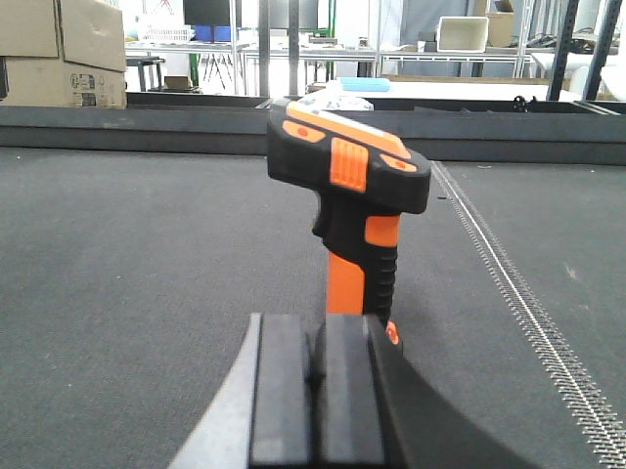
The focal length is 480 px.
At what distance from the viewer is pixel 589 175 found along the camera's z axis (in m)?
0.810

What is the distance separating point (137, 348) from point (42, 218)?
329 millimetres

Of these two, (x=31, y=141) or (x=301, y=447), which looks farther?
(x=31, y=141)

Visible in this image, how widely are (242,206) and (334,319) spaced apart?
0.557 metres

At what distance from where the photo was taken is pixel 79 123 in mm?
907

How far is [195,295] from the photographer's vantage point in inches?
17.49

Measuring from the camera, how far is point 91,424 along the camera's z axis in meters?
0.301

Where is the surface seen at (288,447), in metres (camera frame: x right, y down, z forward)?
(-0.004, 0.036, 0.076)

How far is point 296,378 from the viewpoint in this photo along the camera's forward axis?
9.2cm

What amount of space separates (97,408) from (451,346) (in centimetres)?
25.6

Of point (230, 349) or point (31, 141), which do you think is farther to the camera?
point (31, 141)

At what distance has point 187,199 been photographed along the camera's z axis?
0.679 meters

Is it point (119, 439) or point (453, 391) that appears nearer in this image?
point (119, 439)

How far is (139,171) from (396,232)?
23.89 inches

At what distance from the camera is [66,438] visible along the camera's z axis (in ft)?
0.956

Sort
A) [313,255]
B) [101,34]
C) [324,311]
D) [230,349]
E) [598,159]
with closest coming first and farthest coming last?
[230,349] → [324,311] → [313,255] → [598,159] → [101,34]

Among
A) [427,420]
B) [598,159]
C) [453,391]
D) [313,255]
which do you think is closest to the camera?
[427,420]

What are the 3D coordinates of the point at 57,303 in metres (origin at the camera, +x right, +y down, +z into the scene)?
(-0.223, 0.073, 0.428)

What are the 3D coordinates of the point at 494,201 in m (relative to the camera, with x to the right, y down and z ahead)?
(0.261, -0.027, 0.690)

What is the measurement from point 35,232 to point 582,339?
576mm

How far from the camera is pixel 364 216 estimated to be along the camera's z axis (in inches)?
11.44

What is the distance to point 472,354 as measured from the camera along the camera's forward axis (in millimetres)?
370

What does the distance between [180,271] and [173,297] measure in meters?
0.051
